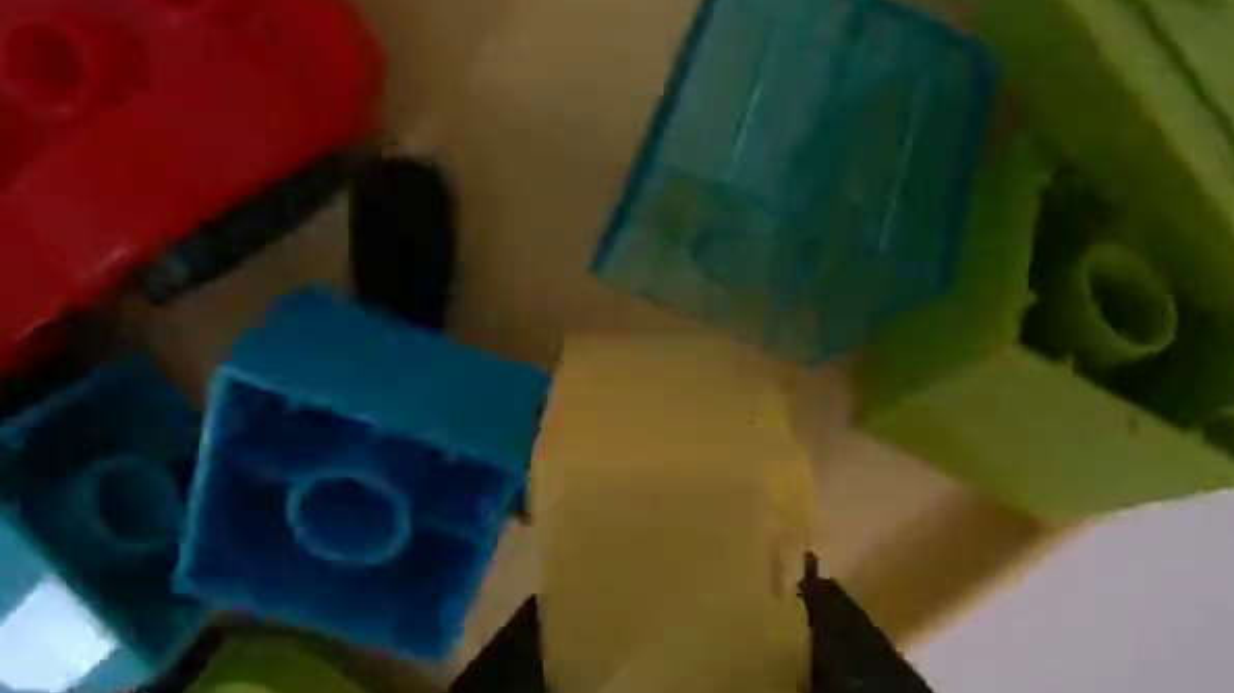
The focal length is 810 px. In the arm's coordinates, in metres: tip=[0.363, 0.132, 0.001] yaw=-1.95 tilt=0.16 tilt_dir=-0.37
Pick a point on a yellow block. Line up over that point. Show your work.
Yellow block: at (677, 525)
Going straight down, the gripper lands at: (685, 629)
Offset right in the picture ≈ -0.001 m
Offset up in the picture ≈ 0.026 m
Picture right, in the arm's axes = (cos(yaw), sin(yaw)) = (cos(-1.95), sin(-1.95)) = (-0.370, -0.929)
Picture up, in the arm's axes = (-sin(yaw), cos(yaw)) = (0.929, -0.370)
Move = offset right × picture right + offset up × picture up = -0.001 × (-0.370, -0.929) + 0.026 × (0.929, -0.370) = (0.025, -0.009) m
Goal = tip + move = (0.363, 0.132) + (0.025, -0.009) = (0.388, 0.123) m
Distance to move = √(0.025² + (-0.009)²) = 0.027 m
Already lined up (within 0.02 m)? 0.027 ≥ 0.02, so no
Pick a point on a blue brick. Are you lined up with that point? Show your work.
Blue brick: at (353, 472)
Going straight down, the gripper lands at: (685, 629)
Offset right in the picture ≈ -0.035 m
Offset up in the picture ≈ 0.021 m
Picture right, in the arm's axes = (cos(yaw), sin(yaw)) = (cos(-1.95), sin(-1.95)) = (-0.370, -0.929)
Picture up, in the arm's axes = (-sin(yaw), cos(yaw)) = (0.929, -0.370)
Move = offset right × picture right + offset up × picture up = -0.035 × (-0.370, -0.929) + 0.021 × (0.929, -0.370) = (0.032, 0.025) m
Goal = tip + move = (0.363, 0.132) + (0.032, 0.025) = (0.395, 0.157) m
Distance to move = √(0.032² + 0.025²) = 0.041 m
Lined up (within 0.02 m)? 0.041 ≥ 0.02, so no
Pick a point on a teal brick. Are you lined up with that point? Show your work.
Teal brick: at (797, 142)
Going straight down, the gripper lands at: (685, 629)
Offset right in the picture ≈ 0.011 m
Offset up in the picture ≈ 0.055 m
Picture right, in the arm's axes = (cos(yaw), sin(yaw)) = (cos(-1.95), sin(-1.95)) = (-0.370, -0.929)
Picture up, in the arm's axes = (-sin(yaw), cos(yaw)) = (0.929, -0.370)
Move = offset right × picture right + offset up × picture up = 0.011 × (-0.370, -0.929) + 0.055 × (0.929, -0.370) = (0.047, -0.031) m
Goal = tip + move = (0.363, 0.132) + (0.047, -0.031) = (0.410, 0.101) m
Distance to move = √(0.047² + (-0.031)²) = 0.056 m
Lined up (within 0.02 m)? 0.056 ≥ 0.02, so no
